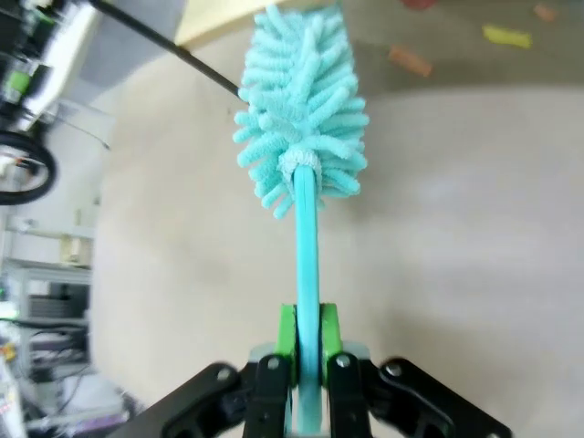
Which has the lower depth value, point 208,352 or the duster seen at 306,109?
The duster seen at 306,109
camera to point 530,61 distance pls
~21.3 cm
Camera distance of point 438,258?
~25.6 cm
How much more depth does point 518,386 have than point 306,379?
~8.1 cm
